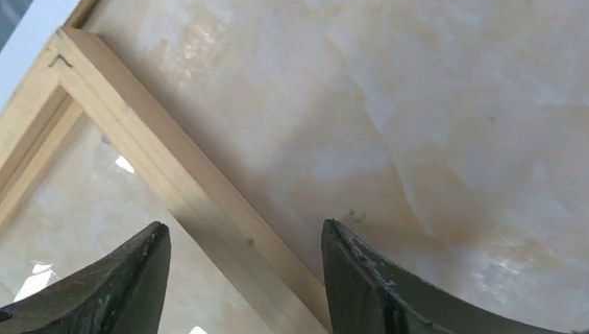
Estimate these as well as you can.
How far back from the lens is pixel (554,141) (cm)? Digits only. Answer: 13.2
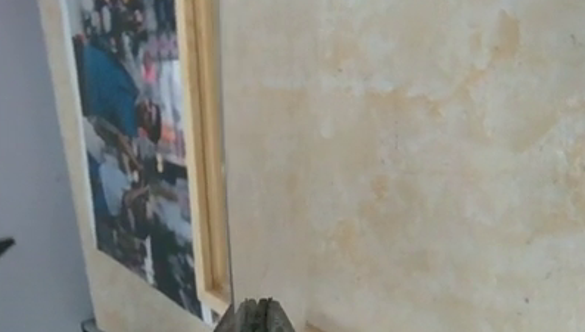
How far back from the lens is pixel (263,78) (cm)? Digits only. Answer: 44.4
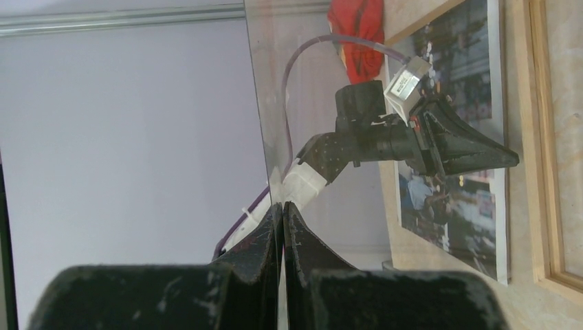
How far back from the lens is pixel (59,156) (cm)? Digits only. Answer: 74.1
